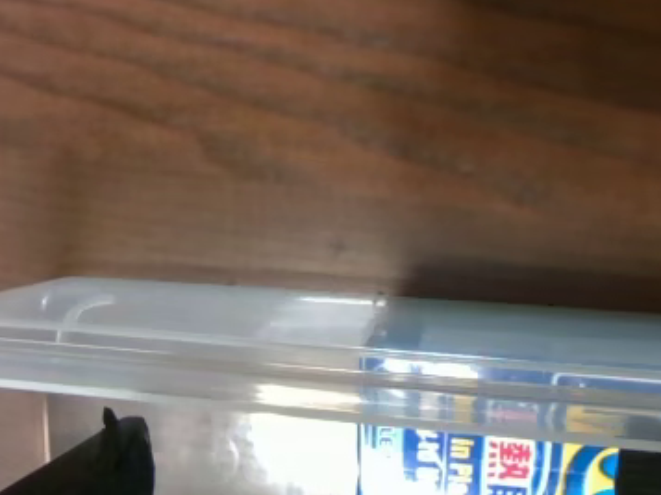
What advance is still needed to bring the fingertips level with the container at (x=263, y=464)? 3.2 in along the approach axis.
Is the container at (x=263, y=464) on the gripper's right or left side? Going by the photo, left.
